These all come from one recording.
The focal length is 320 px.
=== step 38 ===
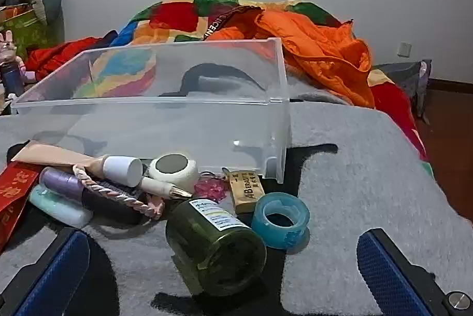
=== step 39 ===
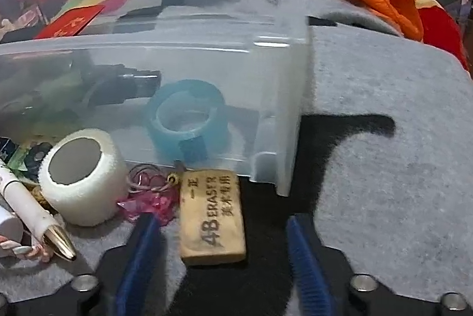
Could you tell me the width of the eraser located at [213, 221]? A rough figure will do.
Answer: That'd be about 1 inch.
